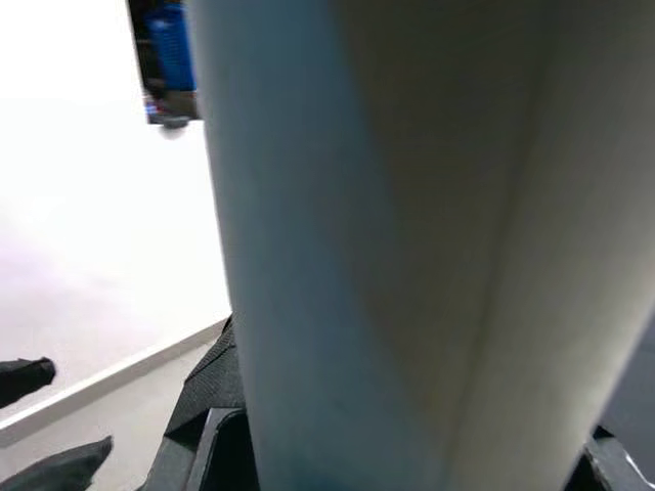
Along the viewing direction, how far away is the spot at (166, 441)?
6.3 centimetres
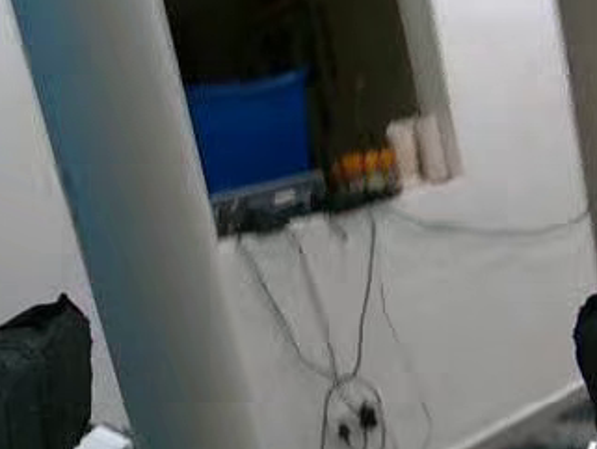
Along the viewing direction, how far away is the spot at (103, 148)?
11.8 centimetres
